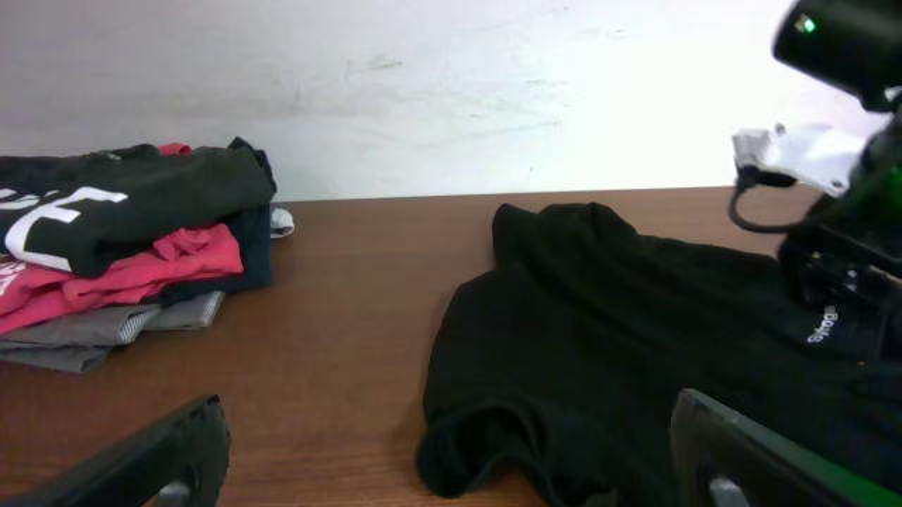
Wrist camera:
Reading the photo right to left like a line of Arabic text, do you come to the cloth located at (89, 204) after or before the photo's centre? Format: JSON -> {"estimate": "after"}
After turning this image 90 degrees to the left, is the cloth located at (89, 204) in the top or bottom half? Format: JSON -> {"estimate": "bottom"}
